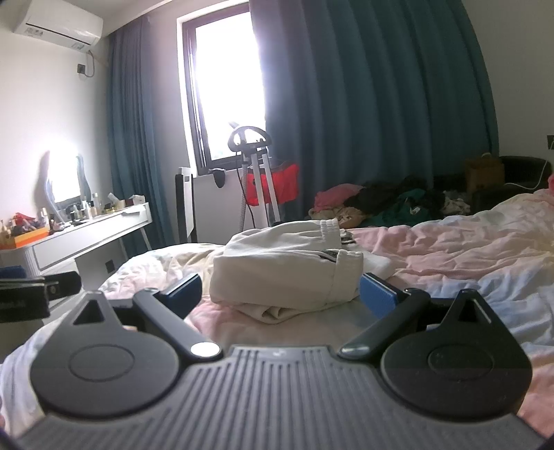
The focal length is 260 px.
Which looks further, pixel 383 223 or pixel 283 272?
pixel 383 223

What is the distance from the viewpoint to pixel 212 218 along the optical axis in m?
1.93

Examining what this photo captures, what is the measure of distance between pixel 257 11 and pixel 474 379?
2.06m

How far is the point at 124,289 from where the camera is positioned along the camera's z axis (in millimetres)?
542

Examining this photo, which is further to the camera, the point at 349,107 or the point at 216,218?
the point at 216,218

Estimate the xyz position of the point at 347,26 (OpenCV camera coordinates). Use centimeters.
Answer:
(43.7, -127.6, 132.9)

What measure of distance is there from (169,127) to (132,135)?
1.073ft

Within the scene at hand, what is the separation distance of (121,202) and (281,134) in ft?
4.26

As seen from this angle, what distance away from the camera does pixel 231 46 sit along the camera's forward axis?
5.422 ft

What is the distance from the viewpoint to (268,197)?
1.40 m

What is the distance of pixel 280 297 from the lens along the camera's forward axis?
16.11 inches

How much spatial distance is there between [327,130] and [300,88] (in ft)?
1.09

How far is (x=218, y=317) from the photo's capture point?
1.414 ft

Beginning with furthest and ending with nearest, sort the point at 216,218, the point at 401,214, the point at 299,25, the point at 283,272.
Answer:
the point at 216,218 → the point at 299,25 → the point at 401,214 → the point at 283,272

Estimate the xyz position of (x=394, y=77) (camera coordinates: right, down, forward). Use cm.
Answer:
(73.3, -91.7, 138.4)

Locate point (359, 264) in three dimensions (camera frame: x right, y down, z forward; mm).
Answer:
(131, 78, 413)

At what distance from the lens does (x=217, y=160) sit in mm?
1934

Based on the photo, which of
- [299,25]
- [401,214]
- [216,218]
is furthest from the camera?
[216,218]

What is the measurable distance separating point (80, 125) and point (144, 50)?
0.83 m

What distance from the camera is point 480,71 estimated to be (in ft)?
3.98

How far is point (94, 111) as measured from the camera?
1633mm

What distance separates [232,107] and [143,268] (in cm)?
149.1
